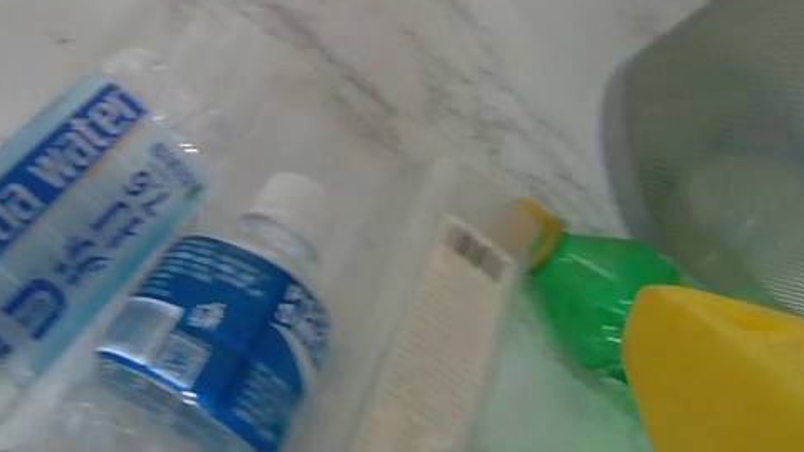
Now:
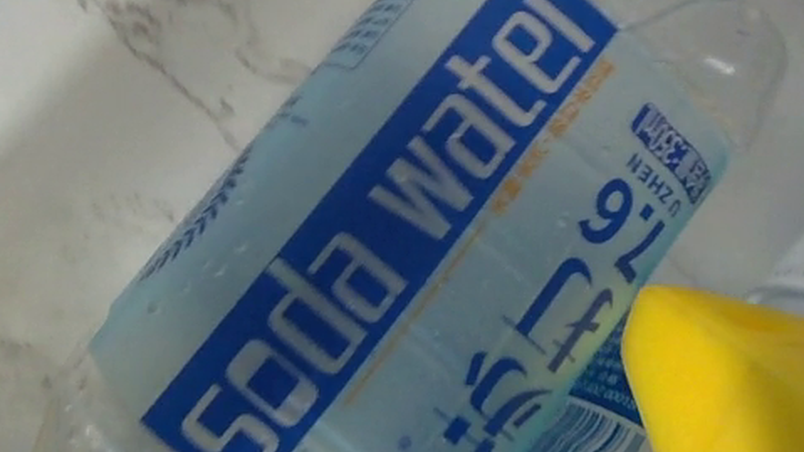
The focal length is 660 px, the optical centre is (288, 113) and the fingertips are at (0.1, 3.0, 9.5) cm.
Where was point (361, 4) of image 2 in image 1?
[35, 104]
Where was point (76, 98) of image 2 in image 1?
out of view
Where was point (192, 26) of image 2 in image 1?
out of view
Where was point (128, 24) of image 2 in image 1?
out of view
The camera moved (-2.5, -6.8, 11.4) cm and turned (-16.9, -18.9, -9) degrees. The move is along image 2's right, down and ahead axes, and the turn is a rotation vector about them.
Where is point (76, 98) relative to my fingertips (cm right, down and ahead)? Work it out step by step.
Same point in image 1: out of view, so can't triangulate
Depth by eye: about 13.2 cm
Right of the camera = (x - centre x) * depth / focal length = (76 - 288) * 13.2 / 660 = -4.2 cm
Down from the camera = (y - centre y) * depth / focal length = (98 - 113) * 13.2 / 660 = -0.3 cm
From the fingertips = (right, down, depth) - fingertips = (-4.2, -0.3, 13.2) - (0.1, 3.0, 9.5) = (-4.3, -3.3, 3.7) cm
If I closed now, would that point be between the fingertips? no
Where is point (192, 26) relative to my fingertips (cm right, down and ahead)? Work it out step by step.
Same point in image 1: out of view, so can't triangulate
Depth by eye: about 13.6 cm
Right of the camera = (x - centre x) * depth / focal length = (192 - 288) * 13.6 / 660 = -2.0 cm
Down from the camera = (y - centre y) * depth / focal length = (26 - 113) * 13.6 / 660 = -1.8 cm
From the fingertips = (right, down, depth) - fingertips = (-2.0, -1.8, 13.6) - (0.1, 3.0, 9.5) = (-2.1, -4.8, 4.1) cm
If I closed now, would that point be between the fingertips? no
